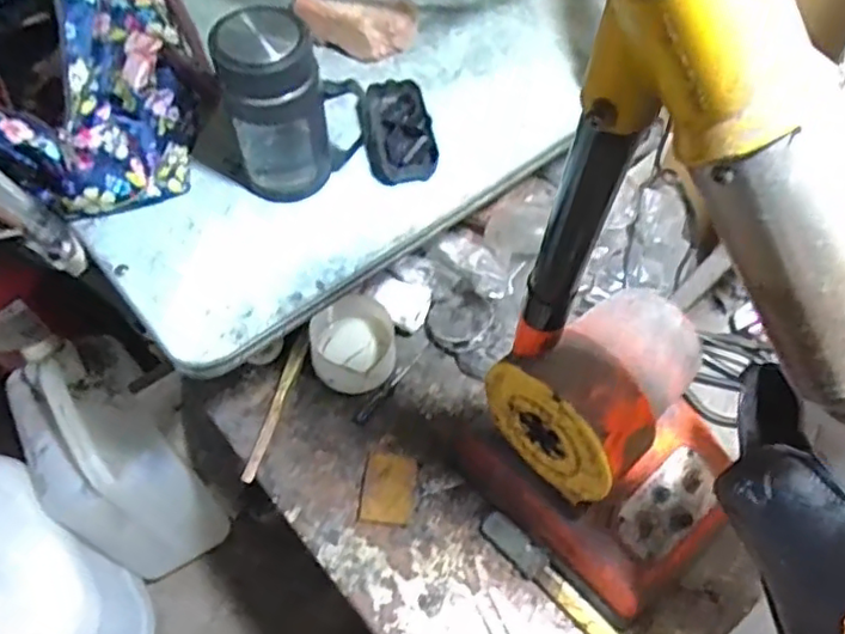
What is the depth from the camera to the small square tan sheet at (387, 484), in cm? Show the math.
Edges: (386, 451), (386, 525)
Real size parallel to the image plane ≈ 7.4 cm
Apparent size = 525 − 451 = 74 px
Focal length ≈ 700 px
Depth = focal length × real size ÷ apparent size = 700 × 7.4 ÷ 74 = 70.0 cm
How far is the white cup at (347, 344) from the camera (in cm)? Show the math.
Edges: (352, 294), (352, 395)
Real size parallel to the image plane ≈ 10.8 cm
Apparent size = 395 − 294 = 101 px
Depth = focal length × real size ÷ apparent size = 700 × 10.8 ÷ 101 = 74.9 cm
